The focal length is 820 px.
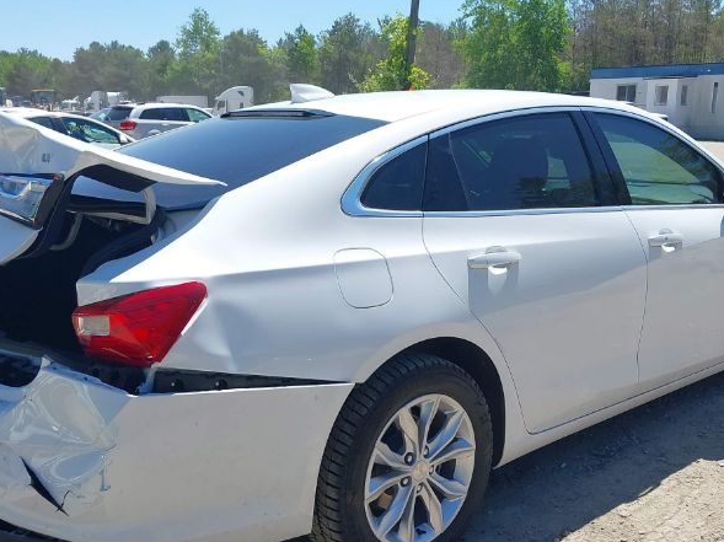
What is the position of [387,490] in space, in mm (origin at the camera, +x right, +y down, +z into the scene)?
(90, 763, 2832)

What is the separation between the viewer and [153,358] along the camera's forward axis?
7.34ft

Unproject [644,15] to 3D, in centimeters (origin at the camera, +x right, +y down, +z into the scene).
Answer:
(2523, -2281, 7429)

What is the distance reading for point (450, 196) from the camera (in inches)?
123

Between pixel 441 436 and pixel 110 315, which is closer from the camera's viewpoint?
pixel 110 315

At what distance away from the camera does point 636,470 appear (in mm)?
3811

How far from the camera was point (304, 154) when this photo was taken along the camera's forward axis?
2.93 m

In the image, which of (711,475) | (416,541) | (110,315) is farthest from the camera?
(711,475)

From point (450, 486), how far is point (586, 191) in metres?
1.47

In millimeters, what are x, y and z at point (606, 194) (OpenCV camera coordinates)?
(1101, -342, 3721)

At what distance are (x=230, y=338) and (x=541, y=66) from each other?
215 feet

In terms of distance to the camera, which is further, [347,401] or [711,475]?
[711,475]

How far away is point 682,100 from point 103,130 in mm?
40133

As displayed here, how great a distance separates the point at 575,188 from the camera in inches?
142

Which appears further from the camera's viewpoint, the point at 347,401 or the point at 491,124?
the point at 491,124

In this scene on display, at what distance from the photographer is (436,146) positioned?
3.17 m

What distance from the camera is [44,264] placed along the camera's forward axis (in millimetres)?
3101

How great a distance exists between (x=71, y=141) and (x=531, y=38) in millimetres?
65147

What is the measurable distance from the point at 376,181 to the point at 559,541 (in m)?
1.58

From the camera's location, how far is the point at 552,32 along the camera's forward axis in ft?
210

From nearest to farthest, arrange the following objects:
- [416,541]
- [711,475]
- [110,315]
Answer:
[110,315] < [416,541] < [711,475]

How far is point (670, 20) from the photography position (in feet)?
241

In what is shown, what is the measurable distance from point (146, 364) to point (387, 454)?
93 centimetres
